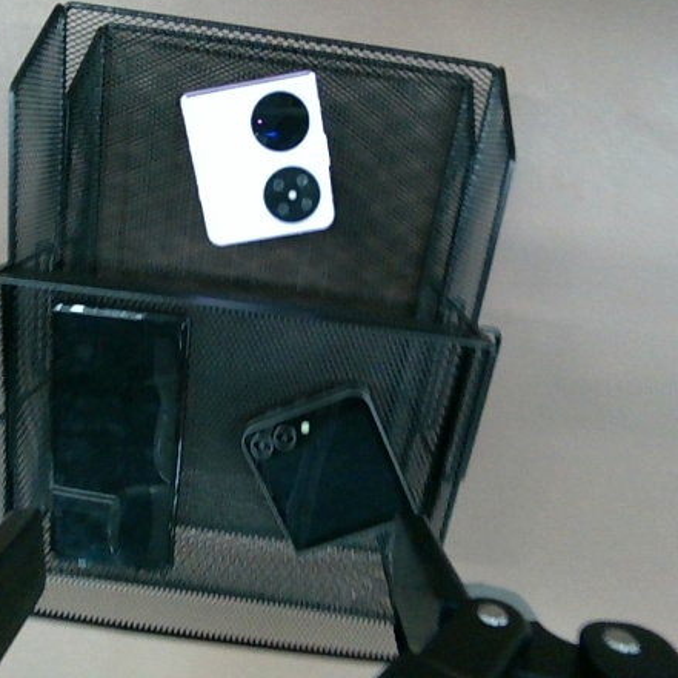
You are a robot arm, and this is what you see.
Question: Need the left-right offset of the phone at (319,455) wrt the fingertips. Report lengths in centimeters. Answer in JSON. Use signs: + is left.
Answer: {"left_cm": -4.1}

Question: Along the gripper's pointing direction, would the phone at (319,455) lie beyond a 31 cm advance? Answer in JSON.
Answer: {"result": false}

